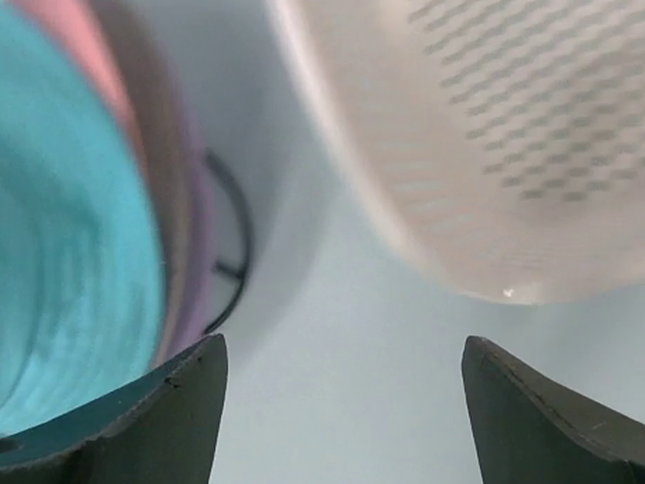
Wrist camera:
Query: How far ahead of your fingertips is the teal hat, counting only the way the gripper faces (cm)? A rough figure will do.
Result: 7
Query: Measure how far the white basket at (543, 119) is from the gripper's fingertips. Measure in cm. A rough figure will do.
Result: 20
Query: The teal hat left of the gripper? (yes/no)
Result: yes
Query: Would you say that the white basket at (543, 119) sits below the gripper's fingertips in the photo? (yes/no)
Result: no
